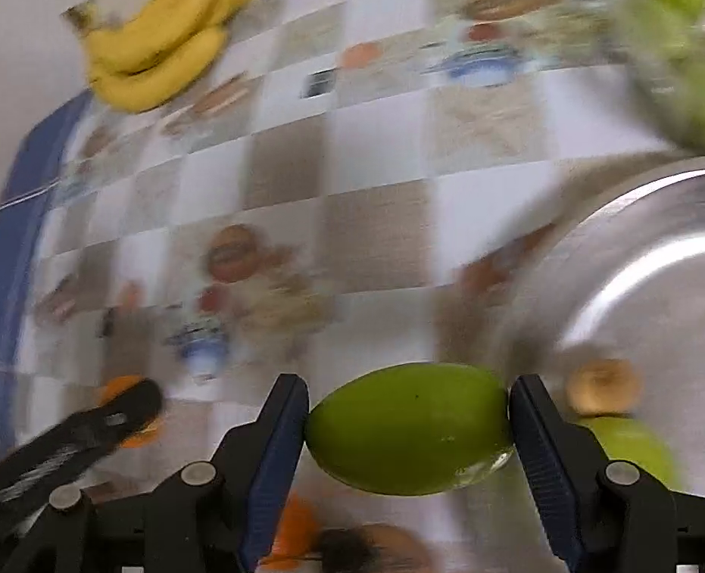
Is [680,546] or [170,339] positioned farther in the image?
[170,339]

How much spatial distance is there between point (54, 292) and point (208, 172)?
0.741ft

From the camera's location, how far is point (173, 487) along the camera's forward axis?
0.076 metres

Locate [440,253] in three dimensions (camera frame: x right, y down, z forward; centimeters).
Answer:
(4.4, -1.6, 23.0)

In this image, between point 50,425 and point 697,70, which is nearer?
point 697,70

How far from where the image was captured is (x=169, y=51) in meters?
0.362

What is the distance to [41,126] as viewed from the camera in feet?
1.943

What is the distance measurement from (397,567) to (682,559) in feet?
0.541

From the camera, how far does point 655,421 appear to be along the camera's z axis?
6.35 inches

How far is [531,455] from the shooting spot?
0.309ft

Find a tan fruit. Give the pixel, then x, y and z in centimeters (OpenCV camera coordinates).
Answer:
(604, 386), at (9.7, 4.0, 15.9)

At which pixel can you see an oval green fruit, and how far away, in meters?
(409, 429), 0.107 meters

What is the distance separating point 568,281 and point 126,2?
0.524m

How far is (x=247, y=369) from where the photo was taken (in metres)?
0.264

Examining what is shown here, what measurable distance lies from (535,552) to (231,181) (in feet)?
0.948

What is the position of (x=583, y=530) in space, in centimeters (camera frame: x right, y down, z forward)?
(3.8, 4.2, 6.4)

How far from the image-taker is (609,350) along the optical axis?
0.178 meters

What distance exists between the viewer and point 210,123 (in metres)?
0.350

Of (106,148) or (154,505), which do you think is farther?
(106,148)
